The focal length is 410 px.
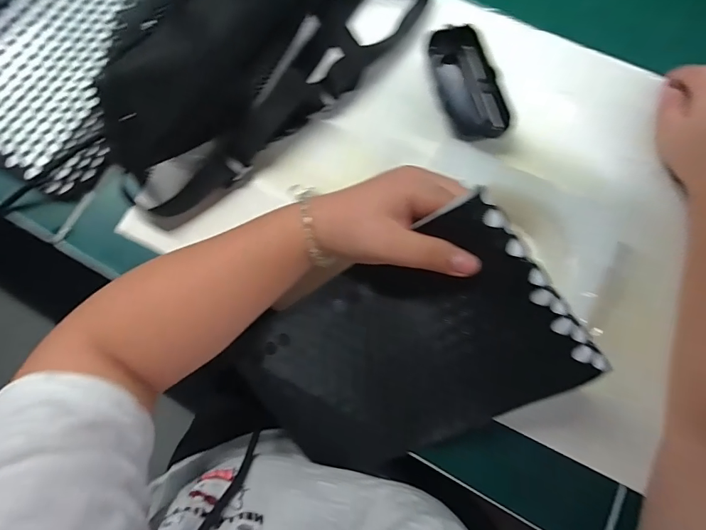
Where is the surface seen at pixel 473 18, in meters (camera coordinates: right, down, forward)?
(0.117, -0.243, 0.403)

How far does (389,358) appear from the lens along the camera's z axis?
294 mm

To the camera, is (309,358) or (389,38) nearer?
(309,358)

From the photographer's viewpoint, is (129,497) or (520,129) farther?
(520,129)

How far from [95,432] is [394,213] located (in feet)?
0.688

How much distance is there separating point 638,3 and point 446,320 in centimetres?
60.3

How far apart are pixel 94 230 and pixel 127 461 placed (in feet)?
0.653

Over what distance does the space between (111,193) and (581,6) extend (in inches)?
28.87

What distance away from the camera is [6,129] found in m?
0.328

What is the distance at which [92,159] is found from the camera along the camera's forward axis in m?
0.335

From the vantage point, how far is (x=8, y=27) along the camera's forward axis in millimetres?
338

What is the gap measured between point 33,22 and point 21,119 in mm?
99

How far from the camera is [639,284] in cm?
34.3

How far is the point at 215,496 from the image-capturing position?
9.96 inches

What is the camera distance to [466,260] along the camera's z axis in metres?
0.253

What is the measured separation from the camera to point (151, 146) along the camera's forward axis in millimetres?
334

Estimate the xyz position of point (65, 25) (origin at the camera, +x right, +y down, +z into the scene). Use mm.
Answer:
(-273, -227, 357)

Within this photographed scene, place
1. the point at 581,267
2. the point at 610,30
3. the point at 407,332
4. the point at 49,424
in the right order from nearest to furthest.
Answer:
the point at 49,424 < the point at 407,332 < the point at 581,267 < the point at 610,30

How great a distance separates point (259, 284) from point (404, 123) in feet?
0.595

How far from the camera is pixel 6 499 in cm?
17.6

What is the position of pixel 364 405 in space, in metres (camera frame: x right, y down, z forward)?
(0.007, 0.098, 0.303)

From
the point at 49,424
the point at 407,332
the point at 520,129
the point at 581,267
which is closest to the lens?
the point at 49,424

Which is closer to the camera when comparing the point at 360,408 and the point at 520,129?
the point at 360,408
